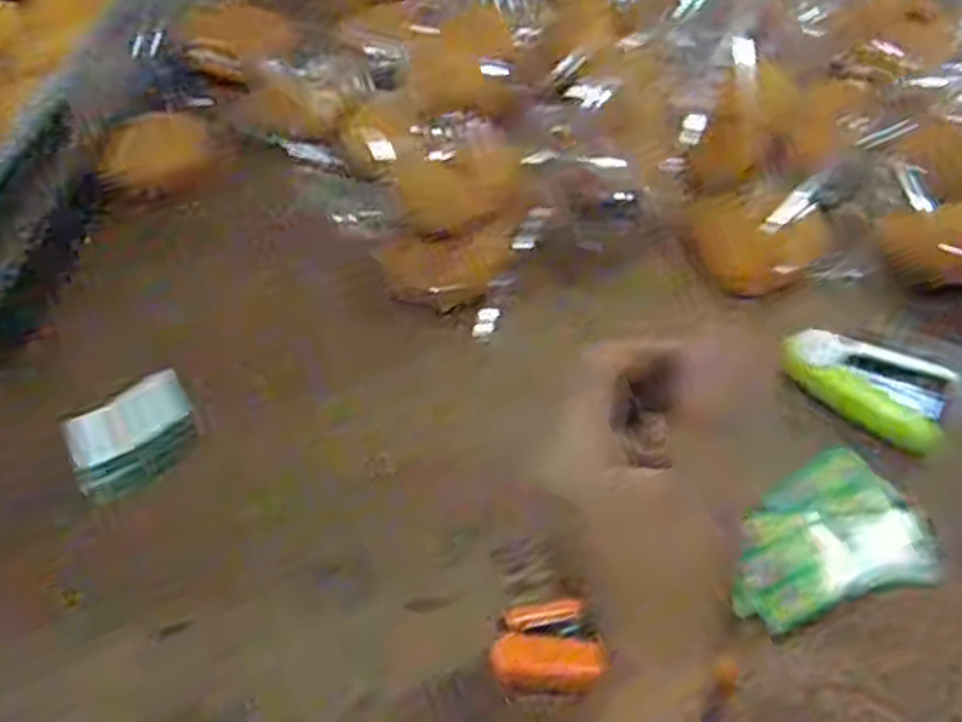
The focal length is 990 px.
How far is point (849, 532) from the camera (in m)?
0.464
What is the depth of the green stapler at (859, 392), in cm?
53.5
